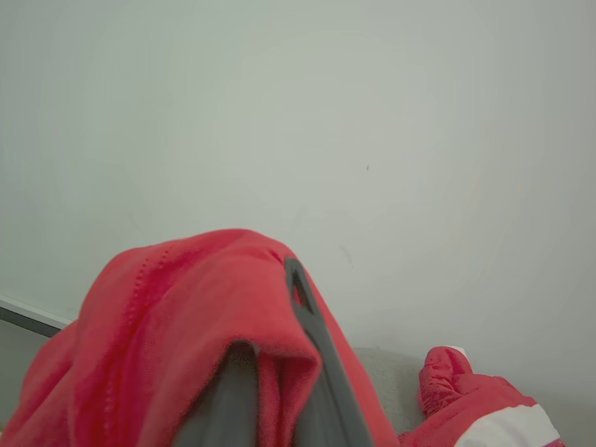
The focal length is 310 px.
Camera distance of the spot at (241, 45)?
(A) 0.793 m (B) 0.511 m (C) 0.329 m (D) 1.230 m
(B) 0.511 m
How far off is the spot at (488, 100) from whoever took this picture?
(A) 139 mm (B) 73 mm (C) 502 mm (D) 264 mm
(C) 502 mm
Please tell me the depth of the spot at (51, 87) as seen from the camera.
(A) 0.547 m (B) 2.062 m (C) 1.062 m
(A) 0.547 m
